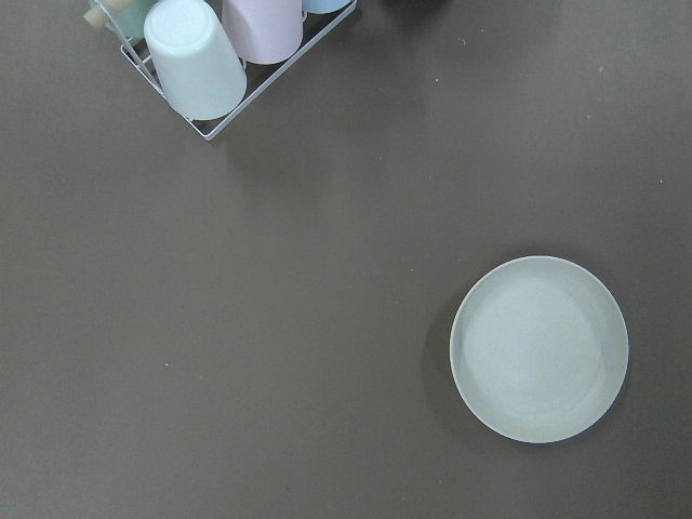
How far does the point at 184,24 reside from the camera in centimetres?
38.6

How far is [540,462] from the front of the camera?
0.556 metres

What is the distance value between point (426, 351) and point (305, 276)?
15.6cm

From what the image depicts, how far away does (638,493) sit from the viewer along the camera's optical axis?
56.4 cm

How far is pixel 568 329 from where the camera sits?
56.3 cm

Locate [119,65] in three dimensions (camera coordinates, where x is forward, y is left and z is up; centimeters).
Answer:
(52.9, 23.9, 20.8)

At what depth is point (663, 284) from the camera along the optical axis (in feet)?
1.896

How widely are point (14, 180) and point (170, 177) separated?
156 millimetres

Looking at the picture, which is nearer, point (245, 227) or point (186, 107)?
point (186, 107)

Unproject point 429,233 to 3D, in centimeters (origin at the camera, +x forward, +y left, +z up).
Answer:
(55.4, -9.2, 3.2)

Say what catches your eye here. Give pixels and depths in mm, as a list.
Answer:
- plate (540, 348): 559 mm

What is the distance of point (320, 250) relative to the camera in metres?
0.542

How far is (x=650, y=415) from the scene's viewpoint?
57.0cm

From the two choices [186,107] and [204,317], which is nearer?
[186,107]

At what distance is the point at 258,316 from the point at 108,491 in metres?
0.234

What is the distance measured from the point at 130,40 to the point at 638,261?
59.5 centimetres

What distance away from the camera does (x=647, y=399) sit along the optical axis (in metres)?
0.570
